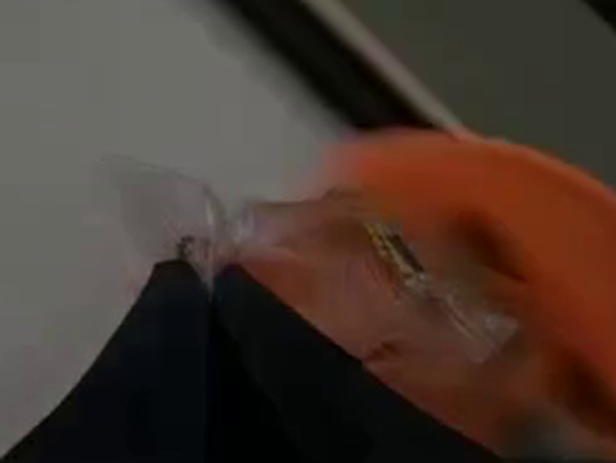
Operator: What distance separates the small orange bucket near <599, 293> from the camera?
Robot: approximately 274 mm
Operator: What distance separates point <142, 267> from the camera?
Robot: approximately 313 mm
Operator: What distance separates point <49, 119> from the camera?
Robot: approximately 309 mm
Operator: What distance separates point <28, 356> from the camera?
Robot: approximately 290 mm
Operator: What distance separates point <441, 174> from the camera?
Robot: approximately 254 mm
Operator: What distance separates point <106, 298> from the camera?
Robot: approximately 305 mm
